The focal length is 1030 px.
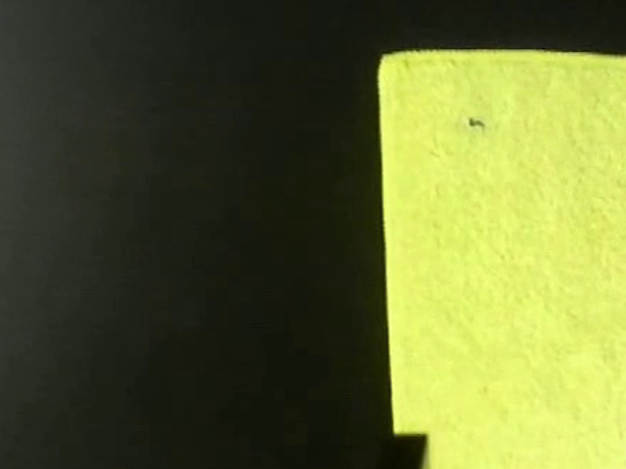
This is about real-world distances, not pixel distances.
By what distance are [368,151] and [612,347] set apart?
0.177 meters

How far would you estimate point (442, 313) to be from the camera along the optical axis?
1.808ft

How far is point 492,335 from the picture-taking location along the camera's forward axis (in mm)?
556

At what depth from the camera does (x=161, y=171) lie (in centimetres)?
52.4

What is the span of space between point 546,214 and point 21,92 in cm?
25.4

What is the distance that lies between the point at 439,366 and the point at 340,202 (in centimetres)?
11.0

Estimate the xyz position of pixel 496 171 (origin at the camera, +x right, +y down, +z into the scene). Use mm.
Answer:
(92, -32, 519)

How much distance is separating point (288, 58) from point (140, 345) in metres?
0.172

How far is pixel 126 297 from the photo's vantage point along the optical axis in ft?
1.812

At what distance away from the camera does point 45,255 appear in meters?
0.544

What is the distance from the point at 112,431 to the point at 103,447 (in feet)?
0.038

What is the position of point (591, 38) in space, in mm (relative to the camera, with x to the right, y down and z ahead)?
(133, -95, 491)

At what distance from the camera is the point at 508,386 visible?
0.569m

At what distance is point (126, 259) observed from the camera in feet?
1.783

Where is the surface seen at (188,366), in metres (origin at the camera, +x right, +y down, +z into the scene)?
(-0.064, 0.071, 0.567)

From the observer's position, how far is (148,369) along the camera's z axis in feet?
1.865

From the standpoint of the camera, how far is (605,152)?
20.23 inches

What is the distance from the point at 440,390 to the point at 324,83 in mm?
182
